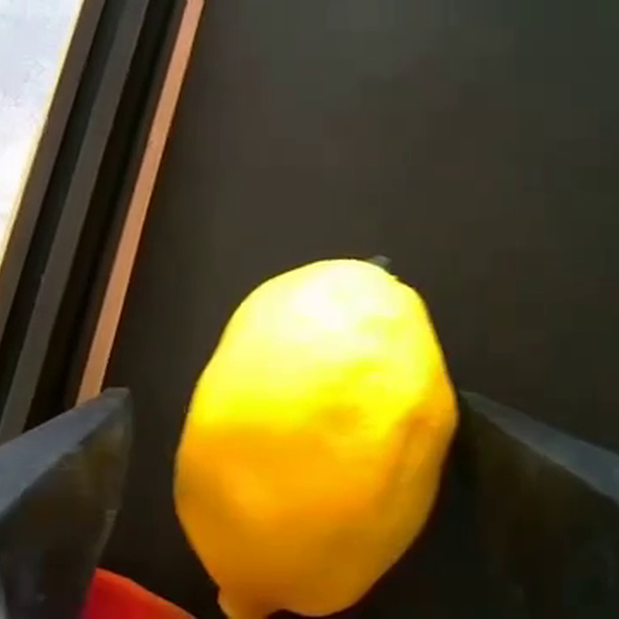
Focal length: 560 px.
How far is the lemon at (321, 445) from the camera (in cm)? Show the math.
Actual size ≈ 4.7 cm
Endpoints: (189, 408), (438, 479)
Size in pixels = √((438 - 189)² + (479 - 408)²) = 259 px
Depth = focal length · actual size / size in pixels = 560 · 4.7 / 259 = 10.2 cm
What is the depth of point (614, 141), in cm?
12.6
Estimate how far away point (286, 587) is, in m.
0.096
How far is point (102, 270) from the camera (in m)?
0.140
